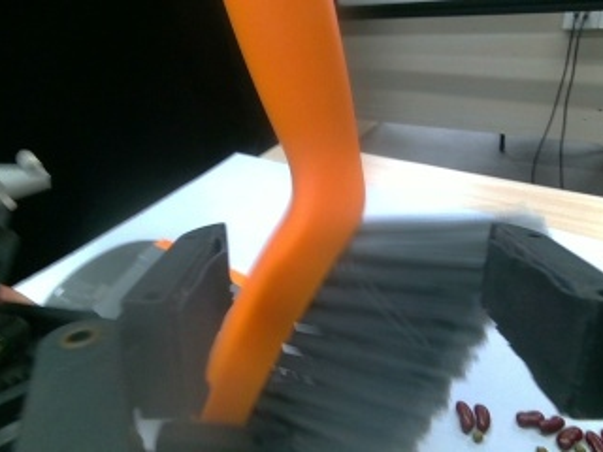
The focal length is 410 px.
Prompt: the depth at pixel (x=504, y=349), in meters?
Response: 0.259 meters.

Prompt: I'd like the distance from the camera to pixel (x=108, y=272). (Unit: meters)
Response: 0.392 meters.

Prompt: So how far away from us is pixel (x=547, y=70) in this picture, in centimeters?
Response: 118.7 centimeters.

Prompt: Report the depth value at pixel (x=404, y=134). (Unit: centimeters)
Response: 205.3 centimeters.

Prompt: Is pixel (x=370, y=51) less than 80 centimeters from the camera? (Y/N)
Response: N.

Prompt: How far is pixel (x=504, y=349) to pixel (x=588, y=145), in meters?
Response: 1.767 meters.

